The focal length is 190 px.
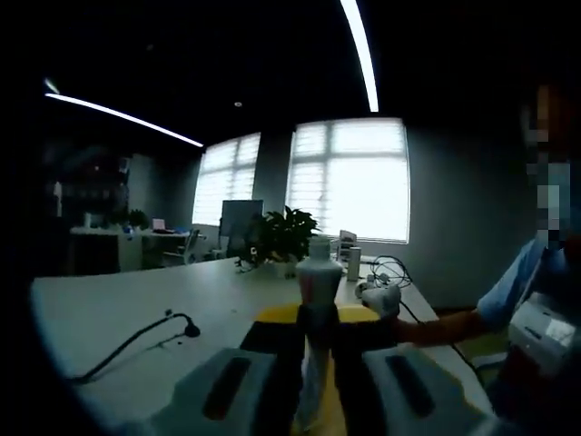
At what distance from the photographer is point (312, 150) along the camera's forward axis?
2786 mm

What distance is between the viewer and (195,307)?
1.491 feet

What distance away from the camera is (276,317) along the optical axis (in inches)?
3.58

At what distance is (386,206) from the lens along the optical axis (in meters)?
2.40

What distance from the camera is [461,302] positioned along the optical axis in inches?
70.68

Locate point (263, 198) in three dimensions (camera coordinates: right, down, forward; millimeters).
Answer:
(-757, -395, 2976)

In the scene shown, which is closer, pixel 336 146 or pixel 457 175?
pixel 457 175

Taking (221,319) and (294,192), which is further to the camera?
(294,192)

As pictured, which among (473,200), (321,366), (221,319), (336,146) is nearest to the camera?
(321,366)

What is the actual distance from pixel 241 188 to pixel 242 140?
98.5 cm

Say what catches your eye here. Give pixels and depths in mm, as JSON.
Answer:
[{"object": "toothpaste tube", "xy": [315, 282], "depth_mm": 99}]

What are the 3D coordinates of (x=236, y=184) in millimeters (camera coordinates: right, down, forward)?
(-1359, -697, 3247)

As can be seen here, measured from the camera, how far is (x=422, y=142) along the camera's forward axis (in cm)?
211.9

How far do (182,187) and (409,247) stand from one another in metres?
4.83

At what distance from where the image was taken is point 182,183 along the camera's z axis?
3.82m

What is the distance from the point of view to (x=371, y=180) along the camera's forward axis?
2470mm

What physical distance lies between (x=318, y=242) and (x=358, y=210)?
2.51 m

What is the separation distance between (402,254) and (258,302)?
208.1cm
